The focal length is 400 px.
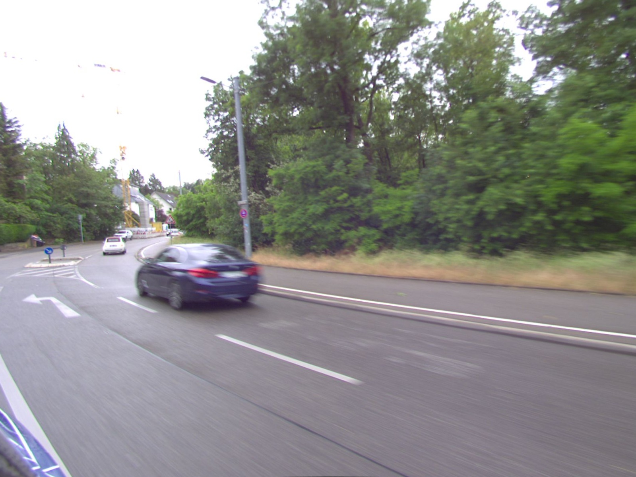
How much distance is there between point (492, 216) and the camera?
12.6m

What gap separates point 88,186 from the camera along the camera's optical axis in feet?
192

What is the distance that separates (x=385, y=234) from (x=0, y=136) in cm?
5310

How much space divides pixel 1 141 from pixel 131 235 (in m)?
25.9

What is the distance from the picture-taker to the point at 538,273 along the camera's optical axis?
9.24 metres

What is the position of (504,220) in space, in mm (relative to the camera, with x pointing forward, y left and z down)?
(13212, -6324, -584)

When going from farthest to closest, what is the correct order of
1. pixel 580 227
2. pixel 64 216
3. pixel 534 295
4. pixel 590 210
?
1. pixel 64 216
2. pixel 580 227
3. pixel 590 210
4. pixel 534 295

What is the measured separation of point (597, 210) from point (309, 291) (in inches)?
345

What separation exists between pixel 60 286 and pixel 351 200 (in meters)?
12.7

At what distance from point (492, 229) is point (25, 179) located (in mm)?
67531

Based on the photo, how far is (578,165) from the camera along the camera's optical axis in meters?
10.9

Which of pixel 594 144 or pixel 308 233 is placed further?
pixel 308 233

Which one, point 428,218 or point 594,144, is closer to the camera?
point 594,144

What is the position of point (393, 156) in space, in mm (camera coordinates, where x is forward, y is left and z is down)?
(36608, -7024, -7404)

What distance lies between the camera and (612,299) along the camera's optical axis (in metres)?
7.37

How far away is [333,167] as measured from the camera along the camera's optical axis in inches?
764

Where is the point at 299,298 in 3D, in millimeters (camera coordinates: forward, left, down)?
(10132, 460, 1482)

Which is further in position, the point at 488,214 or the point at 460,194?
the point at 460,194

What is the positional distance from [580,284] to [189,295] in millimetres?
8336

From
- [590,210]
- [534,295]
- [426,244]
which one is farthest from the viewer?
[426,244]

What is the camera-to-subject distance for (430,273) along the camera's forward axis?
428 inches

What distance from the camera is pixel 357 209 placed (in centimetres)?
2019

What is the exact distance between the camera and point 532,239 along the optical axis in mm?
13003
